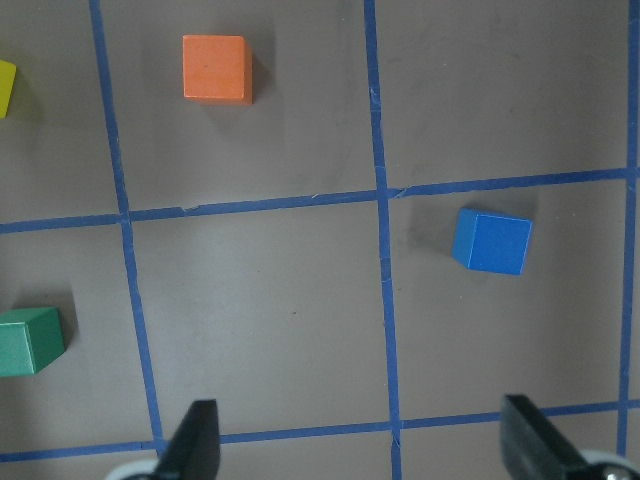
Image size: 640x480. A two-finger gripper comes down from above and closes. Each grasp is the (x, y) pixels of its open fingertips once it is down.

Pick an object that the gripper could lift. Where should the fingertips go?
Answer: [[181, 72], [262, 77]]

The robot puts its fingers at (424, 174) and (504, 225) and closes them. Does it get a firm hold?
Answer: No

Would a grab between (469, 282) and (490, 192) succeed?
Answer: Yes

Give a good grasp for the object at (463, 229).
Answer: [[463, 277], [507, 200]]

